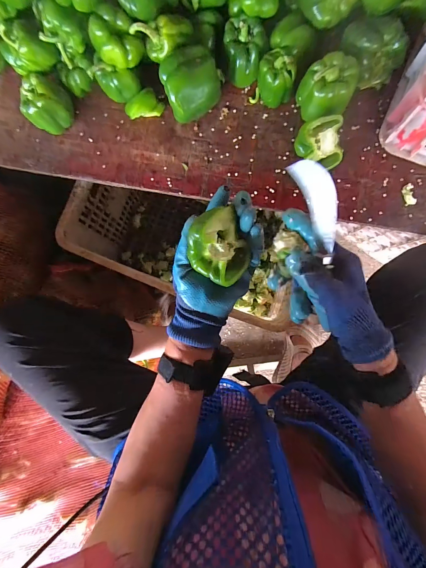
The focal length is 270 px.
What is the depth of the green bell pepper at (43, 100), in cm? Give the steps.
Opposite edges: (48, 76), (48, 133)
True size ~ 10.3 cm
Size in the image = 133 - 76 = 57 px
Depth = focal length * true size / size in the image = 270 * 10.3 / 57 = 48.8 cm
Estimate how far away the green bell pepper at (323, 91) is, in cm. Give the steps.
Opposite edges: (342, 51), (306, 122)
True size ~ 12.5 cm
Size in the image = sqrt((342 - 306)**2 + (122 - 51)**2) = 80 px
Depth = focal length * true size / size in the image = 270 * 12.5 / 80 = 42.2 cm
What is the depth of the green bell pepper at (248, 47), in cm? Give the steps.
Opposite edges: (240, 14), (250, 86)
True size ~ 12.1 cm
Size in the image = sqrt((250 - 240)**2 + (86 - 14)**2) = 73 px
Depth = focal length * true size / size in the image = 270 * 12.1 / 73 = 44.8 cm
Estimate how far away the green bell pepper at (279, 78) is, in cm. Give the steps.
Opposite edges: (281, 48), (272, 108)
True size ~ 10.1 cm
Size in the image = sqrt((281 - 272)**2 + (108 - 48)**2) = 61 px
Depth = focal length * true size / size in the image = 270 * 10.1 / 61 = 44.7 cm
